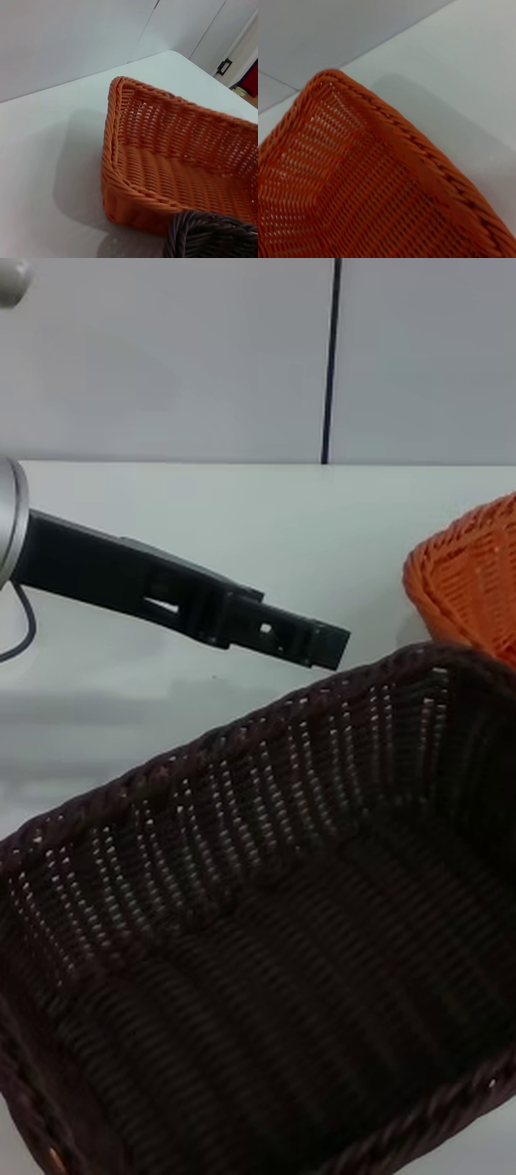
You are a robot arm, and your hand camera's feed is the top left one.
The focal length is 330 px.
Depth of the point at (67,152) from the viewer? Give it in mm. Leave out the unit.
420
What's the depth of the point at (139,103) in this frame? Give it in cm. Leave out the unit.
44.7
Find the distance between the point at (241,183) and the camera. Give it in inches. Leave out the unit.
20.0
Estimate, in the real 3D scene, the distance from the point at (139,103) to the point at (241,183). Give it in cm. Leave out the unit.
20.7
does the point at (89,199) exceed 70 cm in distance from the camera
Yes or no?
no
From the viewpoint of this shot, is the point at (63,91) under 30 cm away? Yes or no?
no
